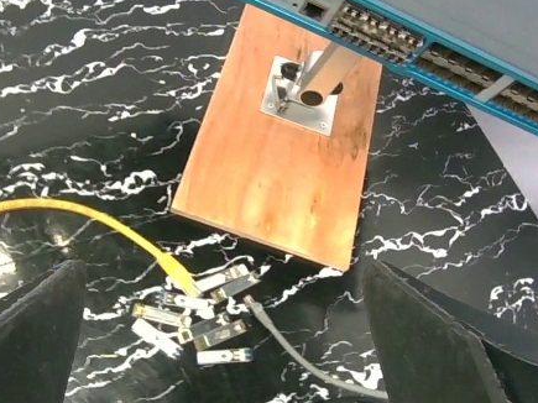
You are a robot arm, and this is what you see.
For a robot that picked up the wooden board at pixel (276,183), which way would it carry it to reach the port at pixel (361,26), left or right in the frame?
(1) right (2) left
1
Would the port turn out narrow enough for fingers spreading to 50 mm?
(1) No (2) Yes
2
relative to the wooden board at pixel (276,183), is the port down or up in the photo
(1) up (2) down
1
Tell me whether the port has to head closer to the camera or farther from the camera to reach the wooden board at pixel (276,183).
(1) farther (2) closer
1
